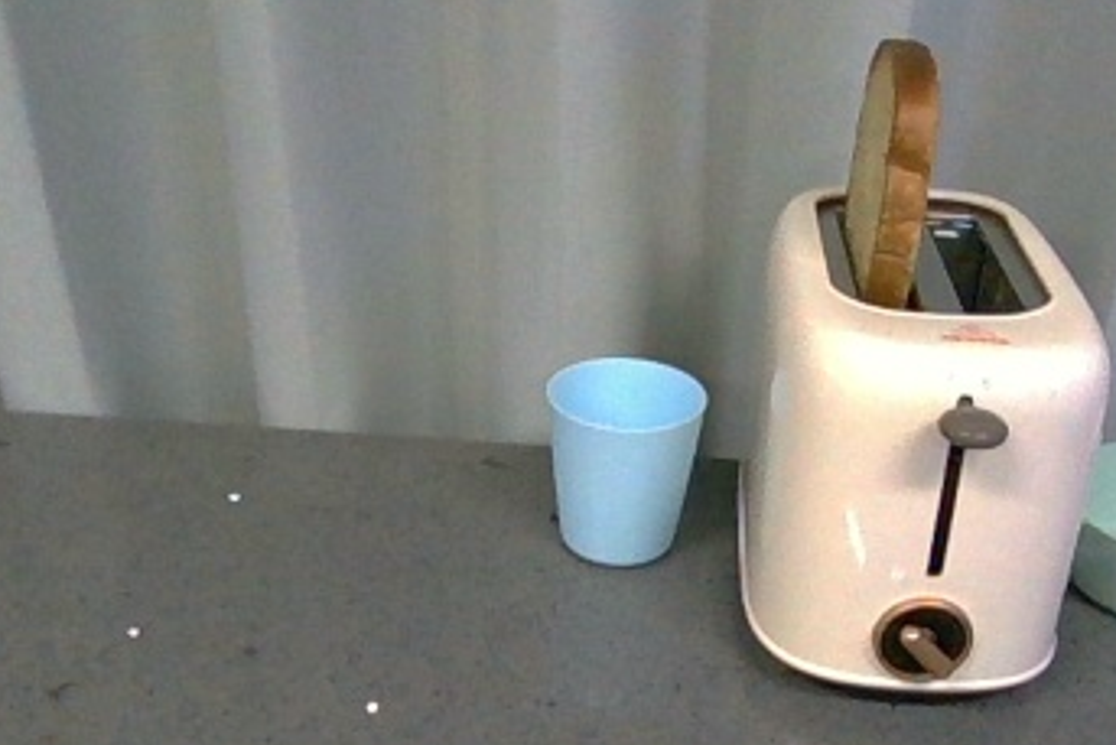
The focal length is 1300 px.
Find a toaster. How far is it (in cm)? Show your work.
Pixel: (915, 476)
Edges: (761, 420), (1090, 463)
Apparent span = √((1090 − 761)² + (463 − 420)²) = 332 px
Physical span ≈ 12.9 cm
Depth = focal length × physical span / apparent span = 1300 × 12.9 / 332 = 50.5 cm
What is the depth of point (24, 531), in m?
0.664
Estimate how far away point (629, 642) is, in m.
0.600
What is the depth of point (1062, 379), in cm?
48.4
